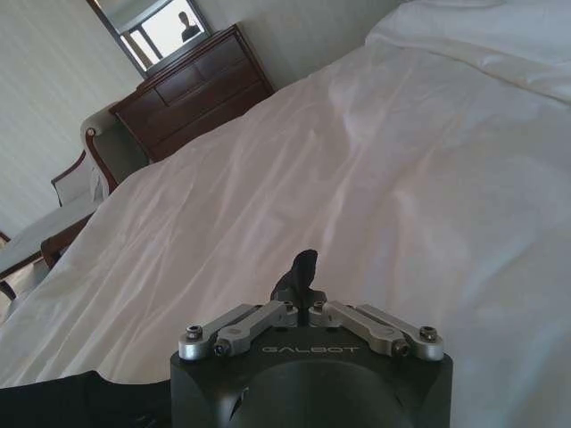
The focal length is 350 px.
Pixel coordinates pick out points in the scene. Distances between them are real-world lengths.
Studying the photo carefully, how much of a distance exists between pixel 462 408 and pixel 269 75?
10.215 feet

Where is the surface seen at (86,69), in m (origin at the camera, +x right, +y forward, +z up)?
(-1.648, 2.925, 1.245)

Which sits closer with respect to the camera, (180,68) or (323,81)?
(323,81)

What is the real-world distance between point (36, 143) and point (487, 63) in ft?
12.31

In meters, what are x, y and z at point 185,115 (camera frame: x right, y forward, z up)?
(-0.746, 2.686, 0.783)

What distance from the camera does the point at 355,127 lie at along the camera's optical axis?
61.7cm

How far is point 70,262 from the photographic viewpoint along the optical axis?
897 millimetres

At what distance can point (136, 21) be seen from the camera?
274.2 cm

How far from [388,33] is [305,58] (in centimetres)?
212.8

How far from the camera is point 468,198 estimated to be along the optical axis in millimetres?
347

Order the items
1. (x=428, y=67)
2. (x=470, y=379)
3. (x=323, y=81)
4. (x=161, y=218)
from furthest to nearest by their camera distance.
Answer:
(x=323, y=81) > (x=161, y=218) > (x=428, y=67) > (x=470, y=379)

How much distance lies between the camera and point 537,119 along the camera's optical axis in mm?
398

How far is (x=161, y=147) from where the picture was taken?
2.81 meters

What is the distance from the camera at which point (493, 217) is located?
0.32m

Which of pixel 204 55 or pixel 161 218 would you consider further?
pixel 204 55

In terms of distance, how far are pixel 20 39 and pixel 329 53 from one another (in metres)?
2.52

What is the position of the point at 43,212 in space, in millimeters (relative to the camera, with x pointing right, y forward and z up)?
(-2468, 3581, 45)

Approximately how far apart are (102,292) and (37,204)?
11.894 feet

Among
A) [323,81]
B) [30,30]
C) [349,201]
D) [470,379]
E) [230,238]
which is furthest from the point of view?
[30,30]

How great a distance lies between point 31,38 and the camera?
279.0 cm

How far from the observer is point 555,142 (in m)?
0.36

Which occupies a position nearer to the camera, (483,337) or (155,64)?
(483,337)

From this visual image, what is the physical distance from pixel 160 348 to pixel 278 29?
2961 mm
